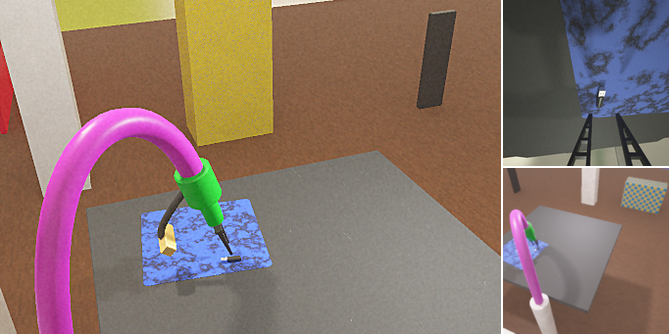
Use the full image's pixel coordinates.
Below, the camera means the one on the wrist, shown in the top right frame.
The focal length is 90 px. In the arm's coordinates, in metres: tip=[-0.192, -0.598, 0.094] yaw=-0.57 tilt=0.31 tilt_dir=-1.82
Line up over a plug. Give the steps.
Plug: at (600, 97)
Where the gripper would land: (601, 100)
Offset right in the picture ~ -0.001 m
Offset up in the picture ~ 0.008 m
Picture right, in the arm's axes = (cos(yaw), sin(yaw)) = (cos(-0.57), sin(-0.57)) = (0.842, -0.540)
Picture up, in the arm's axes = (-sin(yaw), cos(yaw)) = (0.540, 0.842)
Move = offset right * picture right + offset up * picture up = -0.001 * (0.842, -0.540) + 0.008 * (0.540, 0.842) = (0.003, 0.007) m
Goal = tip + move = (-0.192, -0.598) + (0.003, 0.007) = (-0.189, -0.591) m
Distance to move = sqrt(0.003**2 + 0.007**2) = 0.008 m
Already lined up (within 0.02 m)? 0.008 < 0.02, so yes
